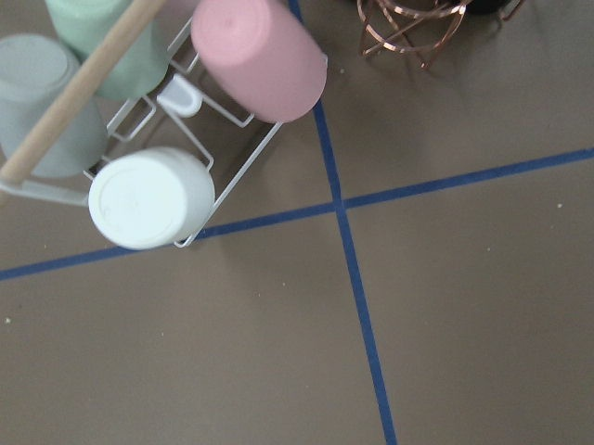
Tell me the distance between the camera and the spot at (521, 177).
around 39.5 centimeters
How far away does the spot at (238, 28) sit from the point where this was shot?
around 25.4 centimeters
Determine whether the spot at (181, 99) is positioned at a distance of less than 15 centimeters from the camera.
no
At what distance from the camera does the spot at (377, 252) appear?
around 40.1 centimeters
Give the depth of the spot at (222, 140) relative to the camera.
around 41.1 centimeters
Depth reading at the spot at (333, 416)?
around 40.0 centimeters
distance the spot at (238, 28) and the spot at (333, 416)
around 33.5 centimeters
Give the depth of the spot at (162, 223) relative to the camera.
around 25.4 centimeters
